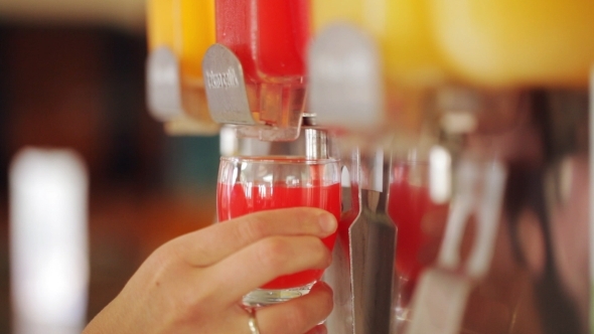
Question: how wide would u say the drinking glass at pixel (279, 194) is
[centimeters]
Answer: It's about 7.0 centimeters across.

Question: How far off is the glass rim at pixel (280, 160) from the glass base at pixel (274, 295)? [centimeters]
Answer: Just about 8.0 centimeters.

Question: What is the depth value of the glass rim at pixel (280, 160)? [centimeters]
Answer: 54.4 centimeters or so.

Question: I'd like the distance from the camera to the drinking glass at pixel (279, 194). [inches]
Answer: About 20.9 inches from the camera.

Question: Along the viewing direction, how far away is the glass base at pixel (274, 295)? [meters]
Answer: Close to 0.515 meters.

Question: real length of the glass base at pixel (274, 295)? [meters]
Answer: Roughly 0.039 meters at its longest.

